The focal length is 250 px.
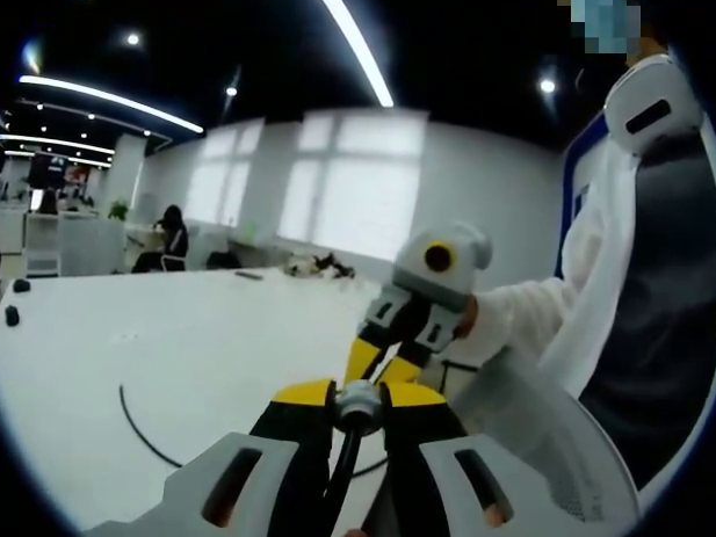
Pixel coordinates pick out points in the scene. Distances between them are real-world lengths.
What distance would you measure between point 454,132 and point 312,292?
233.4 centimetres

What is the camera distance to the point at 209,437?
0.810 feet

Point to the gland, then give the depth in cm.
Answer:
(355, 404), 9.1 cm

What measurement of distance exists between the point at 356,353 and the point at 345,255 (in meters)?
2.515

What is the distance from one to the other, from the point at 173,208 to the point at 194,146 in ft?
7.966

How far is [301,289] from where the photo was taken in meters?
1.332

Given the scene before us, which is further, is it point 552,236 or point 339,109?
point 339,109

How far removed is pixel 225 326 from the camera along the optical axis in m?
0.641

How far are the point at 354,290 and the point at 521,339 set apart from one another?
1354 mm

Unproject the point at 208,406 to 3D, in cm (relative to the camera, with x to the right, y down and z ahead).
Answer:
(-25.4, 23.4, 31.1)

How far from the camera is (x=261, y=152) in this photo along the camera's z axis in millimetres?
2981

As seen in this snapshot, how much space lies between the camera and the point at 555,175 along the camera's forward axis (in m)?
1.965

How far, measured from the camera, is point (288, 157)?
286.1 centimetres

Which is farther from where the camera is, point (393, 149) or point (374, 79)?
point (393, 149)

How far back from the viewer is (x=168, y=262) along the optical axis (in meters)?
1.979

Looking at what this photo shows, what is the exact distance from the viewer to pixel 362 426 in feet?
0.285

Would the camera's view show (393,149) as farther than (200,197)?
No

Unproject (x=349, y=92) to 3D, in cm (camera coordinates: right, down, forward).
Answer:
(-10.2, -230.0, 260.6)
